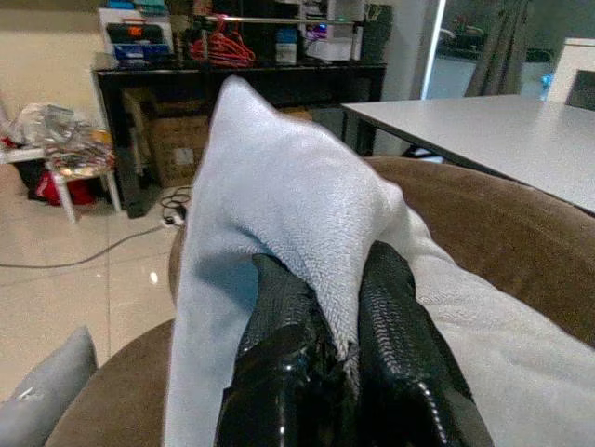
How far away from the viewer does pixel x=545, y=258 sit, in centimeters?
43.6 centimeters
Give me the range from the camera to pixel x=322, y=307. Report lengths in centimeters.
6.5 centimeters
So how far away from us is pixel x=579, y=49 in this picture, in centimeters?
106.5 centimeters
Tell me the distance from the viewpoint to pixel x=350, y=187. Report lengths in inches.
3.2 inches
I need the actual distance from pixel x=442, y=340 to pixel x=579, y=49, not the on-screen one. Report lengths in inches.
53.6 inches
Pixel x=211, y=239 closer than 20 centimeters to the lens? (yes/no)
Yes
